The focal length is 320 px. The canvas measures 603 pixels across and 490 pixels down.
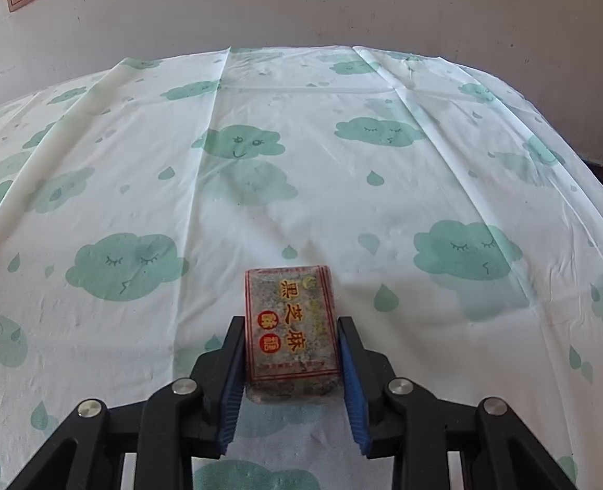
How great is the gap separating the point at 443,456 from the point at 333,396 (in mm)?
58

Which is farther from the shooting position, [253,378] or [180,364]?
[180,364]

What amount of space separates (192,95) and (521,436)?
33.3cm

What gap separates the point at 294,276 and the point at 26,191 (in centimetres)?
23.4

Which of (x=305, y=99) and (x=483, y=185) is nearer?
(x=483, y=185)

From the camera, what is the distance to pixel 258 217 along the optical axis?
0.567 ft

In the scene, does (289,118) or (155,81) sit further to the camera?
(155,81)

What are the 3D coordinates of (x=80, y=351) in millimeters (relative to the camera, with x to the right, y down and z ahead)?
(-102, 50, 117)

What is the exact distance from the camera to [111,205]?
177 mm

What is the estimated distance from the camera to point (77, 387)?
0.106 meters

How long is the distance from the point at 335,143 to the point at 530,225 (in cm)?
15.1

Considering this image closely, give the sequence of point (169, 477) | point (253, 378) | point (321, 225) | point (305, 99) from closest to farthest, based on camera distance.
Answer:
point (169, 477) → point (253, 378) → point (321, 225) → point (305, 99)

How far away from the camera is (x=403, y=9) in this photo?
81.9cm

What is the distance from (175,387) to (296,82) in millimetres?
301

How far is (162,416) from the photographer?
6.3 centimetres

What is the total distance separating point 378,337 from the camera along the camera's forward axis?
131 millimetres

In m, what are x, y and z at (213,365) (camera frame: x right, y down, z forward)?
(-0.026, 0.036, 0.089)

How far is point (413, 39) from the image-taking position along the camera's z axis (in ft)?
2.952

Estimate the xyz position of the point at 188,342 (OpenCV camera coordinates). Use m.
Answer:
(-0.047, 0.042, 0.126)

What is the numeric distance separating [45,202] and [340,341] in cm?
22.5

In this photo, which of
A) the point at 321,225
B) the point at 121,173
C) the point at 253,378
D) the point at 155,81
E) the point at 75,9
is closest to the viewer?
the point at 253,378

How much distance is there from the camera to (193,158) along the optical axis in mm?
208

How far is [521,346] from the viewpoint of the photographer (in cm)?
12.5
